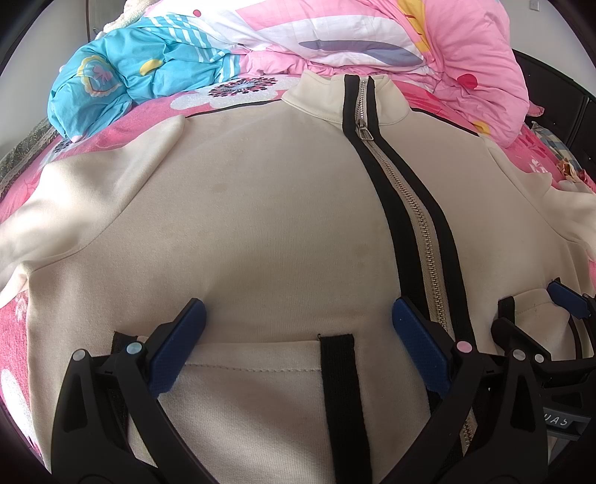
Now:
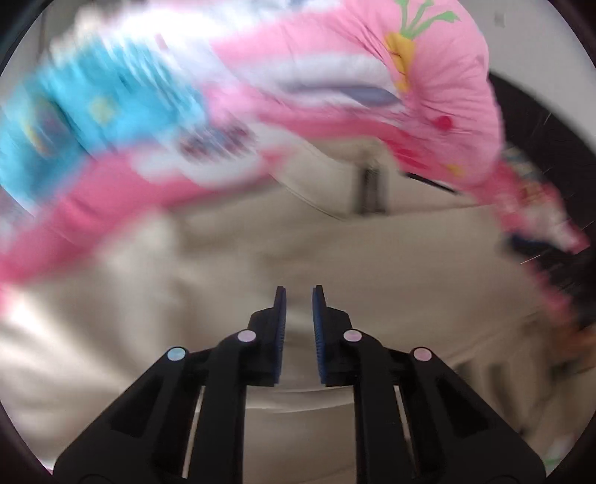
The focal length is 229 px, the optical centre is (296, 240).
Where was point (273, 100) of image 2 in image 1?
[299, 60]
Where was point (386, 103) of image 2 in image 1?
[410, 64]
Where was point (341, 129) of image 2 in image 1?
hidden
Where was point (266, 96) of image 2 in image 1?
[292, 57]
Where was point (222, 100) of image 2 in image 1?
[252, 61]
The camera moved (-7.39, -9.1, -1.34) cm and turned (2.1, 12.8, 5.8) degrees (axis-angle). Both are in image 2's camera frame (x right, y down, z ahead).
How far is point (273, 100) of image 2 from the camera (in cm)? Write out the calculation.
Same point in image 1: (299, 60)
Lens distortion: too large to triangulate
Depth ≈ 41.2 cm
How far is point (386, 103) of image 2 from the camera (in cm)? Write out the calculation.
Same point in image 1: (410, 64)
Lens distortion: too large to triangulate
Depth ≈ 42.2 cm
